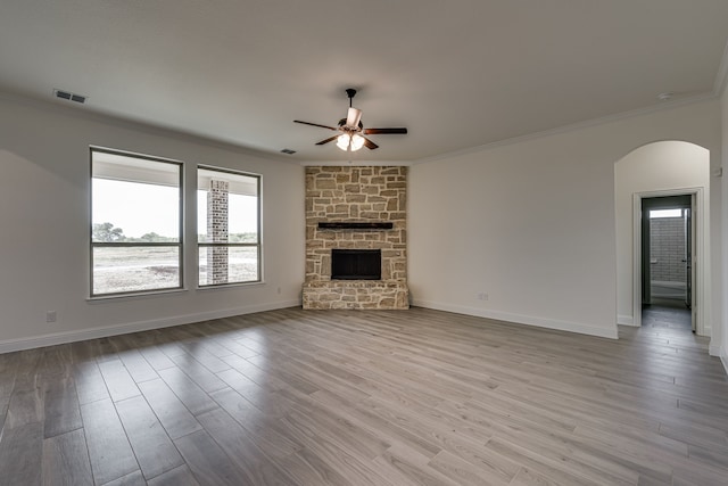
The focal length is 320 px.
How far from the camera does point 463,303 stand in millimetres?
5875

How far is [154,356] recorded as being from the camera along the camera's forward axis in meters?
3.61

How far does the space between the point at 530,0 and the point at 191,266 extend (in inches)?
210

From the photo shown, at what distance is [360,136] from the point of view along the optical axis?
376 cm

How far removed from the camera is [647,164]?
502 cm

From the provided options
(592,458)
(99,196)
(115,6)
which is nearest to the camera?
(592,458)

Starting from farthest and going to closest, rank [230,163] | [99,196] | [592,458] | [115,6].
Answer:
[230,163] → [99,196] → [115,6] → [592,458]

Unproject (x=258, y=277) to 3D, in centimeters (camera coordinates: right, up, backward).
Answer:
(-199, -65, -613)

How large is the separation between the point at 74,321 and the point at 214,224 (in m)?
2.25

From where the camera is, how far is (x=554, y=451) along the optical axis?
197 cm

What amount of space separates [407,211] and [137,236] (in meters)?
4.71

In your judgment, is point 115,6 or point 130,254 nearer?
point 115,6

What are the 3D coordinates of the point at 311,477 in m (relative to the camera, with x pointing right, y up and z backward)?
(-0.29, -1.27, -1.75)

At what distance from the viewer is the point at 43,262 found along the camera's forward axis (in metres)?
3.94

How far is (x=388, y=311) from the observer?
19.9 feet

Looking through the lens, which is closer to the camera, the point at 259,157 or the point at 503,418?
the point at 503,418

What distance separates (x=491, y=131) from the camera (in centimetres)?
487

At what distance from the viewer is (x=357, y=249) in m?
6.63

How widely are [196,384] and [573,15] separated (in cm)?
426

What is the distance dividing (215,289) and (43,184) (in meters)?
2.55

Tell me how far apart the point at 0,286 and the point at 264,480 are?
4163 mm

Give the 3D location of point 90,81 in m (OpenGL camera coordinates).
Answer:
(-2.85, 1.68, -3.37)

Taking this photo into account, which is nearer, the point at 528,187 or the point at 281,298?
the point at 528,187
